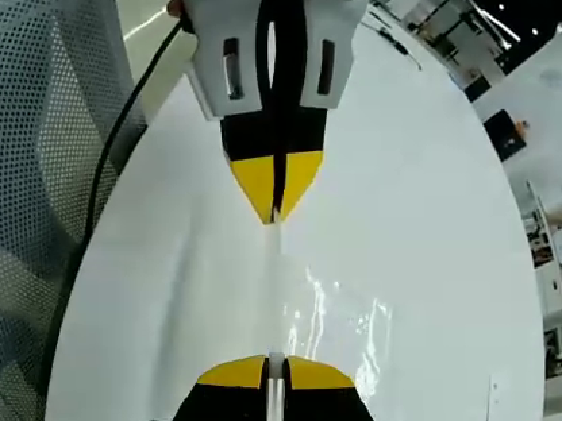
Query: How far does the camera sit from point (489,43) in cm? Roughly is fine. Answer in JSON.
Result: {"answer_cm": 325}
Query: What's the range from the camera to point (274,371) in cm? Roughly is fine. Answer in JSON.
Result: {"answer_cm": 11}
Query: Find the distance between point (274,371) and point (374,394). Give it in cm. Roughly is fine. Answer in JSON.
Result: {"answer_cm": 18}
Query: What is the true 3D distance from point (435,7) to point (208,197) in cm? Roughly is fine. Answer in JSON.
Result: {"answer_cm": 559}
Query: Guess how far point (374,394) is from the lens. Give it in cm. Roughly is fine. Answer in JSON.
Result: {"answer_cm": 22}
